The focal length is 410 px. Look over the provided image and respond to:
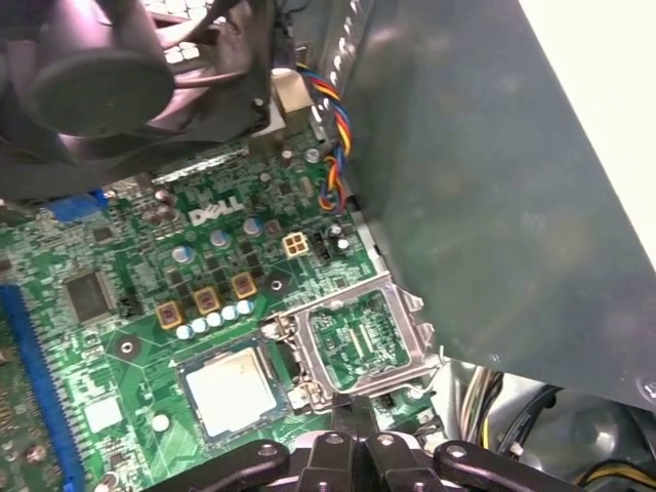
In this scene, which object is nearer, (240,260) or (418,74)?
(418,74)

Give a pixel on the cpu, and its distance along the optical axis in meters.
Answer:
(233, 390), 0.188 meters

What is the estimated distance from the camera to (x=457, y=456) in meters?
0.100

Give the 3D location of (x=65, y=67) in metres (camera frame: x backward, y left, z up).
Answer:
(-0.092, 0.061, 0.042)

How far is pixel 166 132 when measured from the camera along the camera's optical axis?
14.9 cm

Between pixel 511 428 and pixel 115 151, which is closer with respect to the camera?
pixel 115 151

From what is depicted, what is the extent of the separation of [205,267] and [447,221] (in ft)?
0.394

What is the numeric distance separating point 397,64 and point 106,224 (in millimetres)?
154

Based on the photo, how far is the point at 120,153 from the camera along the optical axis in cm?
14.9

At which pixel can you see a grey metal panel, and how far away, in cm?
(482, 185), 11.2 cm

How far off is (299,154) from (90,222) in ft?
0.358

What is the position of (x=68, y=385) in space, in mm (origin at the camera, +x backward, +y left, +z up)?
(-183, 119, -62)

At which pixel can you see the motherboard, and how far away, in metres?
[134, 267], 0.195 metres

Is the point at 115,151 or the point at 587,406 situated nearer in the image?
the point at 115,151

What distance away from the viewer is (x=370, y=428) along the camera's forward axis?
4.90 inches

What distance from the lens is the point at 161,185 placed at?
7.96 inches

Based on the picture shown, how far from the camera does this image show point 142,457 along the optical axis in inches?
7.22

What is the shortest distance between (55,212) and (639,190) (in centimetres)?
21.3

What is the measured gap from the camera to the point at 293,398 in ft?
0.643

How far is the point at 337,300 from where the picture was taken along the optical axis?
19.2 cm
